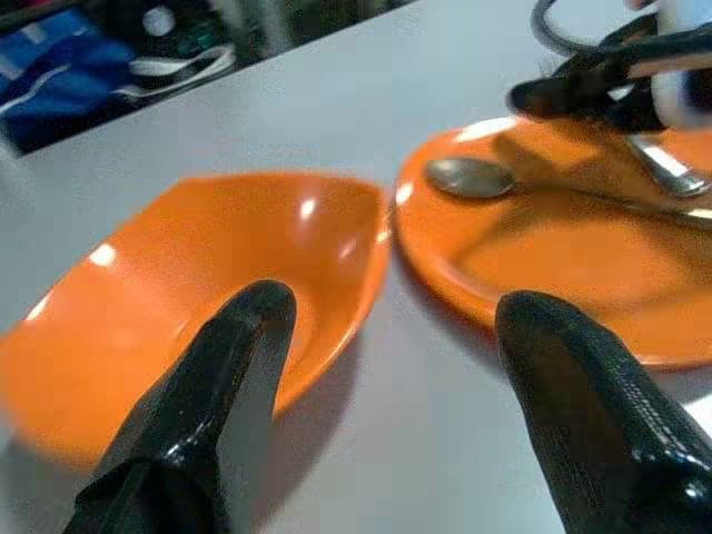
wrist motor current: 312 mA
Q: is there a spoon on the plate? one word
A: yes
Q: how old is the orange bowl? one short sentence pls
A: I can't tell the bowl's age from a photo.
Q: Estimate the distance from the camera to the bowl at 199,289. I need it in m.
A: around 0.285 m
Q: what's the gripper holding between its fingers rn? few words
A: nothing, fingers are open
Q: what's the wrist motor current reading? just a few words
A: 312 mA
